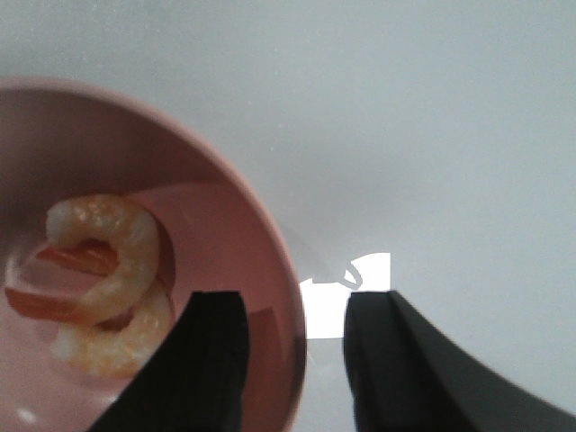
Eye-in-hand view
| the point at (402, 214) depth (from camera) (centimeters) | 17.8 |
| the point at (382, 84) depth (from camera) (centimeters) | 17.2 |
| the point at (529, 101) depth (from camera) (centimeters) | 17.6 |
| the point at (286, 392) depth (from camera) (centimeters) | 14.5 |
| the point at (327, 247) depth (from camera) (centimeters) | 17.8 |
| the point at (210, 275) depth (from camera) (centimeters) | 16.8 |
